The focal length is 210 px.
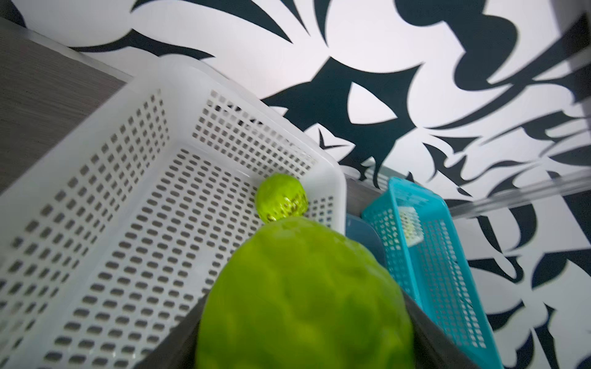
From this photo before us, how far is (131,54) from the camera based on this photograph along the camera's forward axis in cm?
27.4

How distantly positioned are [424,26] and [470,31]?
0.062 m

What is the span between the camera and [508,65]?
0.992ft

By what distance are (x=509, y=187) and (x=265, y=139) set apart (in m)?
0.747

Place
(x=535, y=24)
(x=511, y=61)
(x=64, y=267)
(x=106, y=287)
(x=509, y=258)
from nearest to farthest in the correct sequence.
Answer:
(x=64, y=267)
(x=106, y=287)
(x=535, y=24)
(x=511, y=61)
(x=509, y=258)

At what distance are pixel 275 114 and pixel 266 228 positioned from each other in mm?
212

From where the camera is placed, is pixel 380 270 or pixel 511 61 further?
pixel 511 61

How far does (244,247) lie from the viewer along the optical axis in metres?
0.076

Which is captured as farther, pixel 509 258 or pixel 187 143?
pixel 509 258

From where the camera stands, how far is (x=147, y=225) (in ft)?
0.756

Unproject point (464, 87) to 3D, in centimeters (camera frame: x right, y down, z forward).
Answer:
(26.5, -13.7, 33.4)

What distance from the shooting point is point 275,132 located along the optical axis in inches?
10.77

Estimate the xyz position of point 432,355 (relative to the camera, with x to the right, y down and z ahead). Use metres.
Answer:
(0.044, 0.056, 0.069)

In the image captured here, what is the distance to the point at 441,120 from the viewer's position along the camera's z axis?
39.5 centimetres

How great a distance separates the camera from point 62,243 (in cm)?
16.1

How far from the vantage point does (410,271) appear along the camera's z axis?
1.096 feet

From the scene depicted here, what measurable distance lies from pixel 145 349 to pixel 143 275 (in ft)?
0.666
